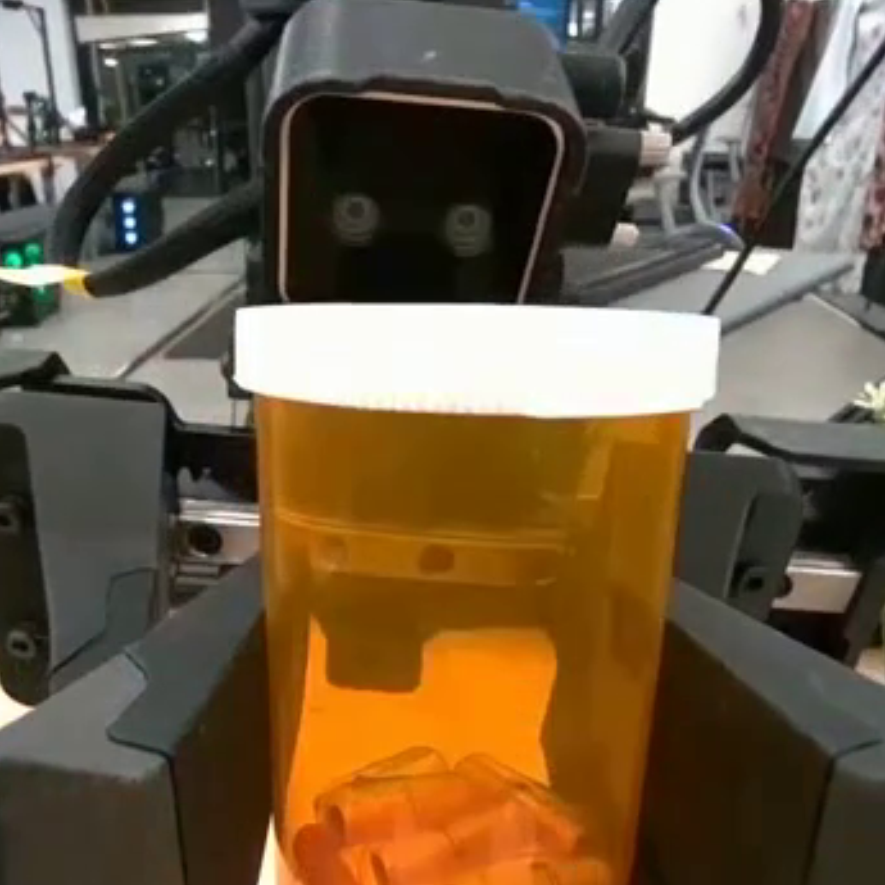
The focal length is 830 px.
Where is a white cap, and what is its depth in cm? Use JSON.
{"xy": [542, 362], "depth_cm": 6.7}
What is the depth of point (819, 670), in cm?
7.0
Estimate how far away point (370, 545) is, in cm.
7.3
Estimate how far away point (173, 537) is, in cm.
14.3
